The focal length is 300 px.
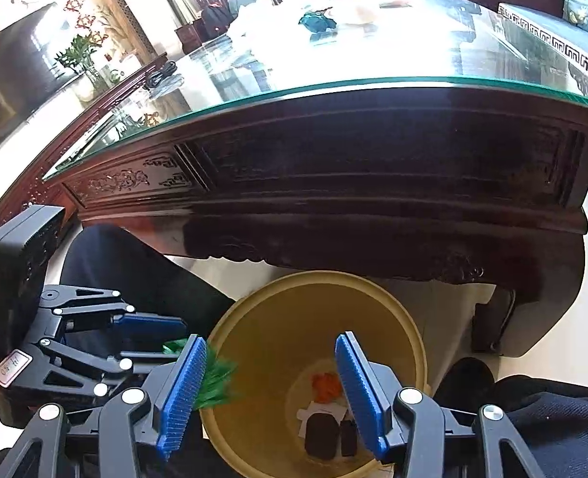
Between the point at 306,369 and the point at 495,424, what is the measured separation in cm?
53.9

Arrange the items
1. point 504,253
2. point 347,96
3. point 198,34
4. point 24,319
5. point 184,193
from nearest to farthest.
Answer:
point 24,319 < point 347,96 < point 504,253 < point 184,193 < point 198,34

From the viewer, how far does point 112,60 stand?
198.4 cm

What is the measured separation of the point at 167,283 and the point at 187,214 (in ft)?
0.39

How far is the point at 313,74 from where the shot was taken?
0.25 meters

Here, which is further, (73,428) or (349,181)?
(349,181)

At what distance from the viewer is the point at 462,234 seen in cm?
29.6

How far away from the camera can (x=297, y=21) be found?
41.8 cm

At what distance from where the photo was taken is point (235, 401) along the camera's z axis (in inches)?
15.43

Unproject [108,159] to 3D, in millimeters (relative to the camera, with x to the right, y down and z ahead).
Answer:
(-300, -138, 406)

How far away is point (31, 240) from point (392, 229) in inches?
13.28

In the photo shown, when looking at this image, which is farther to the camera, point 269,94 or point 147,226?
point 147,226

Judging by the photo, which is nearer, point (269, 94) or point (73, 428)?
point (73, 428)

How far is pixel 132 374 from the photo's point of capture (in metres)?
0.15

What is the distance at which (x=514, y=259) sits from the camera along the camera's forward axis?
277mm

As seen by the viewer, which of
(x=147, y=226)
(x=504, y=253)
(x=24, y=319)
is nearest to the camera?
(x=24, y=319)

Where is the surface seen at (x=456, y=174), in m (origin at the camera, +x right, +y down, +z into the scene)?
(0.163, -0.067, 0.261)

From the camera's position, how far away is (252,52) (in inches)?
17.21

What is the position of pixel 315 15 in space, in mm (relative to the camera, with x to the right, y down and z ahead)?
(45, -373, 388)

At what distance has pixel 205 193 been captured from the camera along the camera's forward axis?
1.359 feet

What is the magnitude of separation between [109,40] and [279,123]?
2.93 metres

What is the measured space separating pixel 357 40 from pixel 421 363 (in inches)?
15.47

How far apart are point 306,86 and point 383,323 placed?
0.31 m
